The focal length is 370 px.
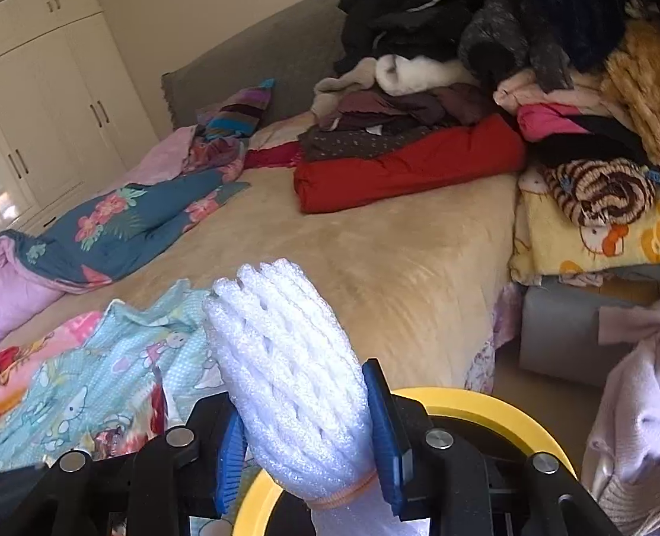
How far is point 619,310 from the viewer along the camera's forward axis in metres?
0.494

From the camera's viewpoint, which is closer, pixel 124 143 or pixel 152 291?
pixel 152 291

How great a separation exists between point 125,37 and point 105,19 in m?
0.387

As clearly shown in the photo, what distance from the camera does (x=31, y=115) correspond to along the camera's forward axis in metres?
1.927

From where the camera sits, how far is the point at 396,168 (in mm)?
721

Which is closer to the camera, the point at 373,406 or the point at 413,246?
the point at 373,406

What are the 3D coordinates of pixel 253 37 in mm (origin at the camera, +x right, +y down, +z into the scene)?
(-355, -1129, 1486)

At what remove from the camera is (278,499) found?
26.8 cm

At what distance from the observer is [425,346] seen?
47.0cm

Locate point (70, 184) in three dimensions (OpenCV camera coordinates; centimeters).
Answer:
(-206.1, -69.4, 231.3)

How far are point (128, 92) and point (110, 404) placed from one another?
3.053 m

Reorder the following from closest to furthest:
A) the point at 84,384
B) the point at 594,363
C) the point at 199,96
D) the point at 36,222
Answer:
the point at 84,384 → the point at 594,363 → the point at 199,96 → the point at 36,222

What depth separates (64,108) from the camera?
2137 millimetres

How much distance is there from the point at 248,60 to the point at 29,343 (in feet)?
5.090

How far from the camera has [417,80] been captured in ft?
2.368

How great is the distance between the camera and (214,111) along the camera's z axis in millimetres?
1717

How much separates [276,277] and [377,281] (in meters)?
0.426

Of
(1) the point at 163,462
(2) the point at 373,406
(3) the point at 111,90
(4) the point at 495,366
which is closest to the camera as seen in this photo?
(1) the point at 163,462

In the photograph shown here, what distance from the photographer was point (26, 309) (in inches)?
37.82

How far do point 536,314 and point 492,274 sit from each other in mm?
131

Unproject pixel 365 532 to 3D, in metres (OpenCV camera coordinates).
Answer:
(0.011, 0.072, 0.079)

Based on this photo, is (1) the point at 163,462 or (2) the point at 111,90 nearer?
(1) the point at 163,462

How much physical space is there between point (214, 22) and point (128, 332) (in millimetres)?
1991
